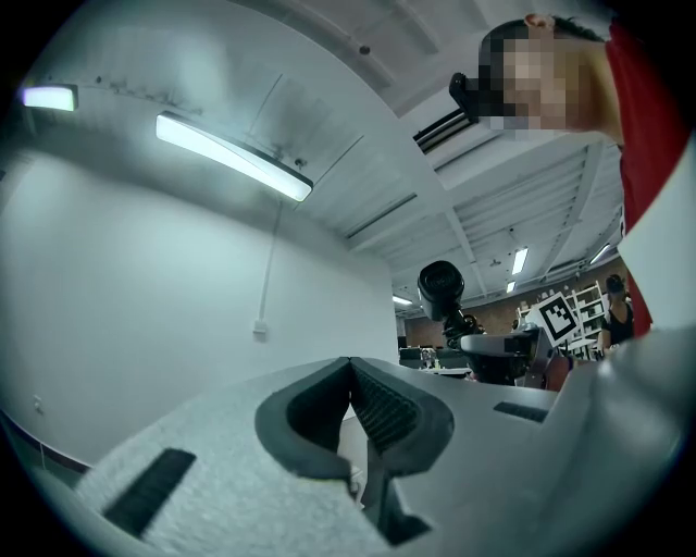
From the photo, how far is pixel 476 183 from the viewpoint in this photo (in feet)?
3.661

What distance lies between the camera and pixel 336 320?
1.741 meters

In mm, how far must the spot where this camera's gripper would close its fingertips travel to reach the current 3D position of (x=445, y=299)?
190

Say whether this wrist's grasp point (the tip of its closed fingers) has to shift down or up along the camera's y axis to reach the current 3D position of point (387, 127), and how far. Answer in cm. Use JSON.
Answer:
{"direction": "up", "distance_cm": 99.8}

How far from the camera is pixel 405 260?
2.996m

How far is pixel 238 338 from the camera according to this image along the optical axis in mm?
1029

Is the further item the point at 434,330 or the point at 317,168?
the point at 434,330

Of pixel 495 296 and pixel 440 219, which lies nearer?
pixel 440 219

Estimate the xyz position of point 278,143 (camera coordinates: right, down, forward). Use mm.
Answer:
(-549, -1068, 1035)

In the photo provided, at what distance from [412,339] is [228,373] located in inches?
212.00

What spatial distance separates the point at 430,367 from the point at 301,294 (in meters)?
4.003

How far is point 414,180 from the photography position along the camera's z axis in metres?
1.177

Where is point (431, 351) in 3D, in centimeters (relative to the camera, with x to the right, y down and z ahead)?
(243.3, 220.0, 424.9)

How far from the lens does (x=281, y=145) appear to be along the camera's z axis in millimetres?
1058

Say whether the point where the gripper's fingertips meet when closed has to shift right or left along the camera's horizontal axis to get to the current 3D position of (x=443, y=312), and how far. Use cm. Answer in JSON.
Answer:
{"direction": "right", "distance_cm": 15.6}

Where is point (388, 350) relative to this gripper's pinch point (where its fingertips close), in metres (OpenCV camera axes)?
(0.587, 1.027, 2.120)

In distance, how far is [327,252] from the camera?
77.04 inches

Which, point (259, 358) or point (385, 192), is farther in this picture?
point (385, 192)

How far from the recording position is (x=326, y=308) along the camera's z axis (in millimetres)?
1698

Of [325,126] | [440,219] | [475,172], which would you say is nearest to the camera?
[325,126]

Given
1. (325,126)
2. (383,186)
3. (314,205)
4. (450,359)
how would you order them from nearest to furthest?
(325,126) < (383,186) < (314,205) < (450,359)

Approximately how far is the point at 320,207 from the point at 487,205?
210.7 centimetres

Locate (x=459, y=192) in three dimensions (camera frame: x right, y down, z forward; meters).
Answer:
(1.022, -0.779, 1.235)

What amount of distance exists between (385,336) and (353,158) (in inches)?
87.21

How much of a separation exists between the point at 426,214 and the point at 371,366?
1810 millimetres

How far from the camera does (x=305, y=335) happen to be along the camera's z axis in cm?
142.4

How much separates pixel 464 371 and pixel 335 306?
11.302 feet
